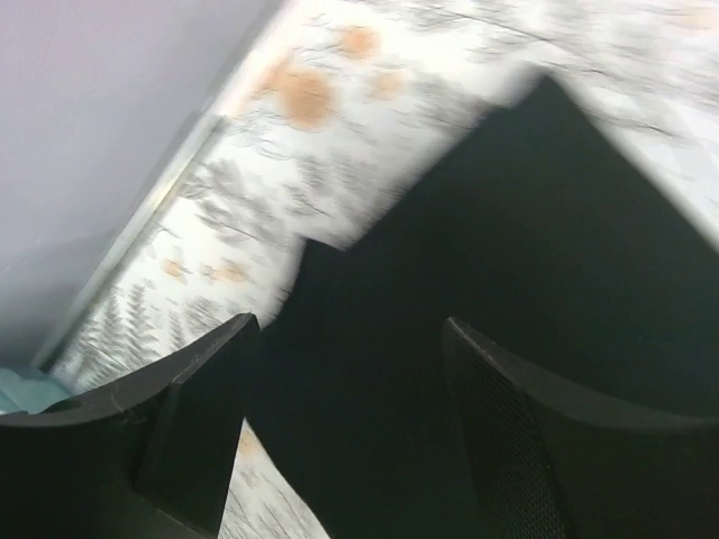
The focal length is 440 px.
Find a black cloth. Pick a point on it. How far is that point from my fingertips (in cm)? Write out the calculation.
Where the fingertips would meet: at (346, 326), depth ≈ 14.9 cm
Black cloth: at (533, 236), depth ≈ 19.5 cm
Ahead = object depth - fingertip depth = 19.5 - 14.9 = 4.6 cm
Right of the fingertips ≈ 8.2 cm
Down from the fingertips ≈ -3.4 cm
Total distance = √(ahead² + right² + down²) = √(4.6² + 8.2² + (-3.4)²) = 10.0 cm
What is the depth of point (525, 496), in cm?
7.9
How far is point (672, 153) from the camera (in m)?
0.18
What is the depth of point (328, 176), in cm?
22.5
